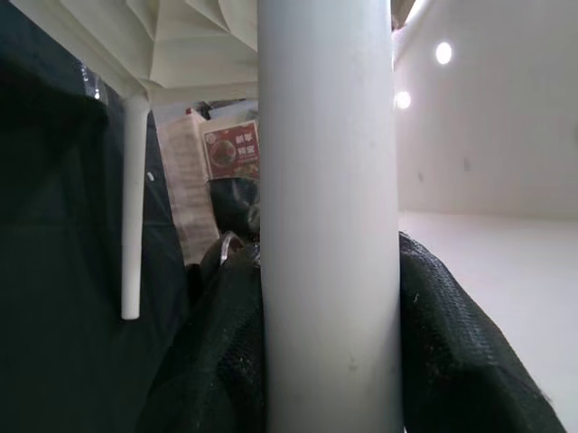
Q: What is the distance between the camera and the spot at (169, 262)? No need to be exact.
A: 31 in
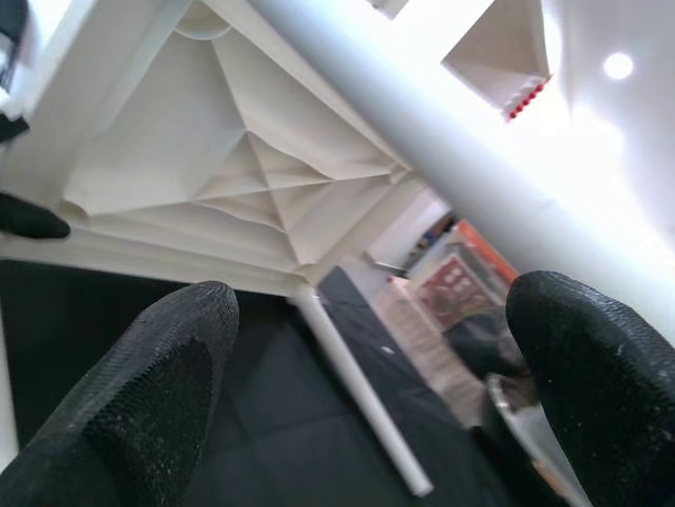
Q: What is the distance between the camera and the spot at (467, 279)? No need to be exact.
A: 49 in
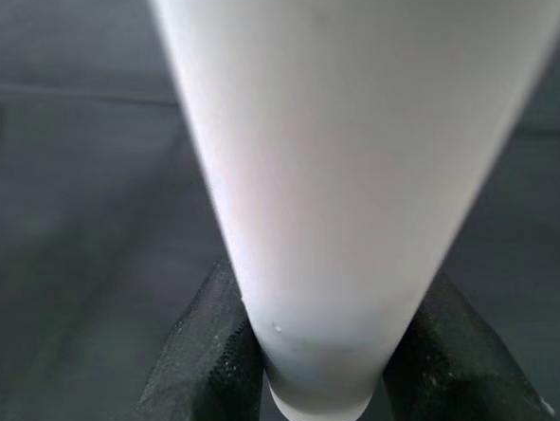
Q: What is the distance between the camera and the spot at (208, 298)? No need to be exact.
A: 3 in
